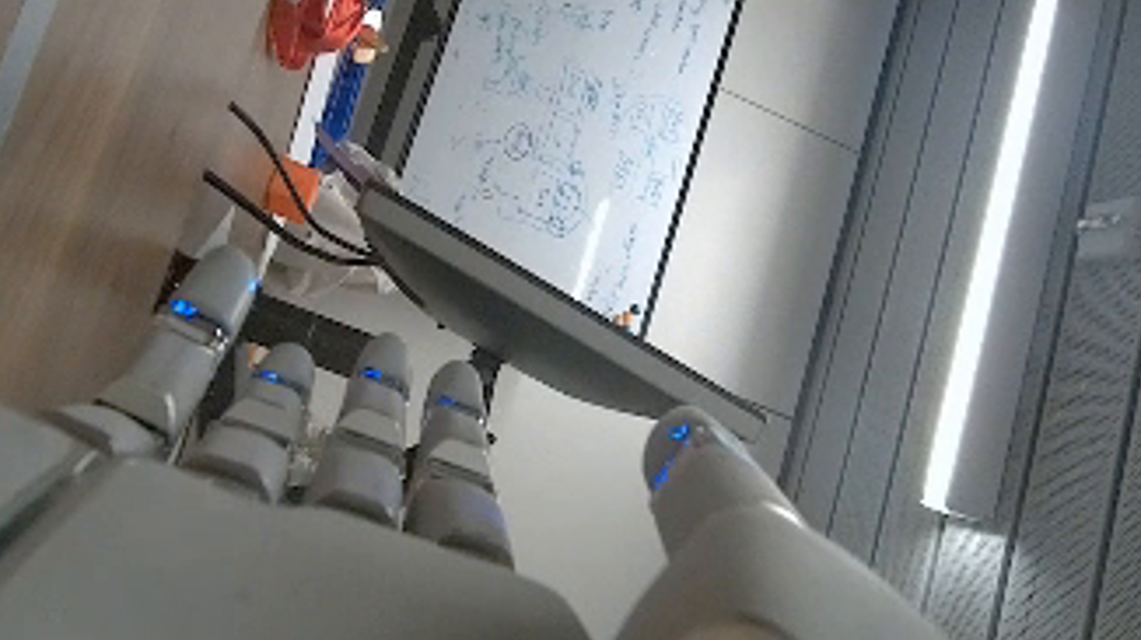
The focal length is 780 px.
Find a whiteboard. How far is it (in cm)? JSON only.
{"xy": [572, 85], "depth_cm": 216.0}
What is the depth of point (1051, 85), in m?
1.833
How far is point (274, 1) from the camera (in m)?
0.692
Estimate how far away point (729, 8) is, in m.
2.305
